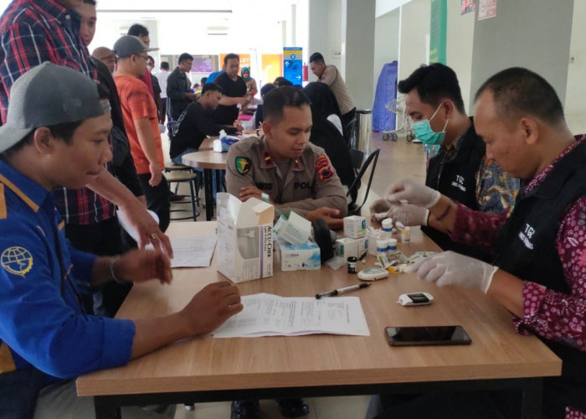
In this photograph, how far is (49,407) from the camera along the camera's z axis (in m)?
1.11

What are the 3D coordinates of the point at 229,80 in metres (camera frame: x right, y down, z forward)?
(-0.85, -1.74, 6.71)

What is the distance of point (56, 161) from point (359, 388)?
787mm

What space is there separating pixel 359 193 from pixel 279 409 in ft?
12.8

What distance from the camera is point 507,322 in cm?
116

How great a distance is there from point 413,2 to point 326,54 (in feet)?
8.60

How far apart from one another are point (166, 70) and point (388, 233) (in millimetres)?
11875

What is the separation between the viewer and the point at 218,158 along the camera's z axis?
377cm

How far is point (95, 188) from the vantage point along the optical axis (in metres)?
1.64

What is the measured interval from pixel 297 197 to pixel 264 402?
898 millimetres

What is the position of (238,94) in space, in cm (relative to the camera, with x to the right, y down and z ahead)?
(-75, -157, 680)

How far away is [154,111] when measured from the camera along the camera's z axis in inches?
132

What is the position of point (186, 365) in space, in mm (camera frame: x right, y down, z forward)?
(-213, 311, 995)

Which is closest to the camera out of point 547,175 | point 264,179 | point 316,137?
point 547,175

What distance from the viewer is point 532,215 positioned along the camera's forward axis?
1221 millimetres

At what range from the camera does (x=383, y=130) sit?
37.2 feet

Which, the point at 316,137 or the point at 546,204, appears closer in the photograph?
the point at 546,204

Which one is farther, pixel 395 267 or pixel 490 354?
pixel 395 267

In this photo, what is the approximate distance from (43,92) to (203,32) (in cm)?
1835

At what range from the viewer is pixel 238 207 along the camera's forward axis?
4.52 feet

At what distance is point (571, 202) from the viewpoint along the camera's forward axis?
3.61ft

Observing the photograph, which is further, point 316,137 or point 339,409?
point 316,137

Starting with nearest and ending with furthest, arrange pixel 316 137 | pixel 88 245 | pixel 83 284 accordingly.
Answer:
pixel 83 284
pixel 88 245
pixel 316 137
